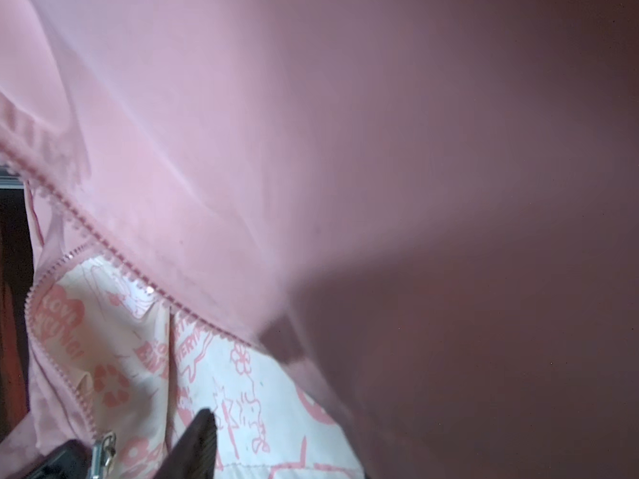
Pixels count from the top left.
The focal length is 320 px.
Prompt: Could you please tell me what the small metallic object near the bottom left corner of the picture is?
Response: It is a metal zip pull.

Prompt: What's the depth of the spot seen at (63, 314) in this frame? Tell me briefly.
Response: Roughly 17.1 centimeters from the viewpoint.

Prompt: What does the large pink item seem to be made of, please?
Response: It seems to be made of a smooth, flexible fabric or leather-like material.

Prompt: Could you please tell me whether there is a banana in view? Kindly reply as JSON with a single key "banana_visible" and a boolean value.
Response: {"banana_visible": false}

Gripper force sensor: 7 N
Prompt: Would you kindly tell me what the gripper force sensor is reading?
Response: 7 N

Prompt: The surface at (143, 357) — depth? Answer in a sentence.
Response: That's 18.7 centimeters.

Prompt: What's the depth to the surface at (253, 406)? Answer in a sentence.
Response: That's 13.8 centimeters.

